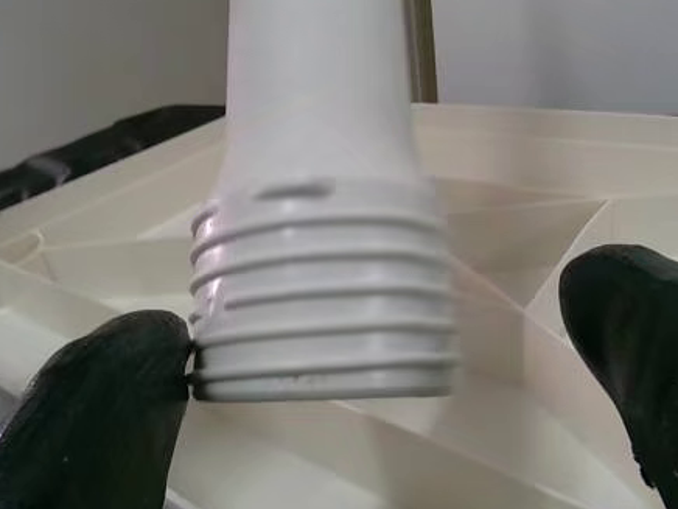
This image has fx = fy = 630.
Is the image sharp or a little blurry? A little blurry
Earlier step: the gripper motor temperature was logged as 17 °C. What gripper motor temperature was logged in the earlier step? The logged gripper motor temperature was 17 °C.
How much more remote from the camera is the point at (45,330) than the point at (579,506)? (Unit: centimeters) Approx. 14.6 centimetres.
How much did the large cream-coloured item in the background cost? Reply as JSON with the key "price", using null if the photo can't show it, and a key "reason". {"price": null, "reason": "The photo does not show what it cost."}
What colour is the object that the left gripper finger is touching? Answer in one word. White
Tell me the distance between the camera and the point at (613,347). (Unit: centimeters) Approx. 8.5 centimetres.
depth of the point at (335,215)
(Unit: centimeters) Approx. 8.7 centimetres.
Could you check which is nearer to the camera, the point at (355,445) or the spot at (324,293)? The spot at (324,293).
